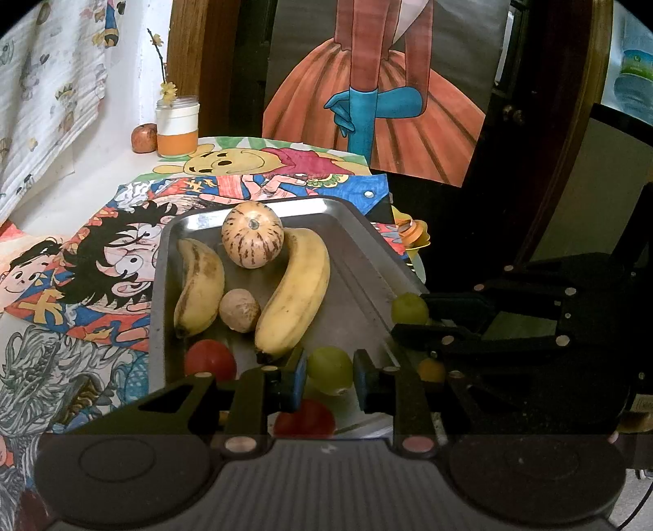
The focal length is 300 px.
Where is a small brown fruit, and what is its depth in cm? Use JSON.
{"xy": [239, 310], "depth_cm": 18.7}
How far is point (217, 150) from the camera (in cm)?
48.9
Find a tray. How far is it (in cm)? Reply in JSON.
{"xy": [368, 273], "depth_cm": 26.1}
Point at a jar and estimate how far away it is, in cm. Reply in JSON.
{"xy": [175, 119], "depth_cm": 40.8}
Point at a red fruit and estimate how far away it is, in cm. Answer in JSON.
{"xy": [207, 356], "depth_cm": 14.9}
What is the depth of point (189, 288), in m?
0.184
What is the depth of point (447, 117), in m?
0.684
